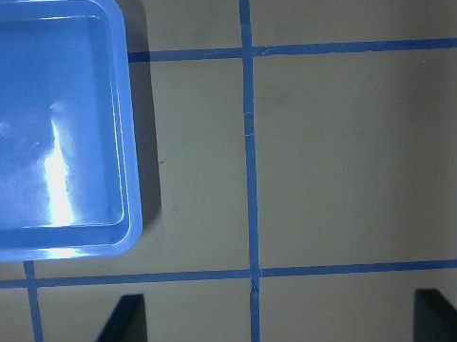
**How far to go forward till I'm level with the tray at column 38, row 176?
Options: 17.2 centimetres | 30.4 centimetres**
30.4 centimetres

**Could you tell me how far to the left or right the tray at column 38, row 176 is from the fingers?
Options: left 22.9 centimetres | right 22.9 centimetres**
left 22.9 centimetres

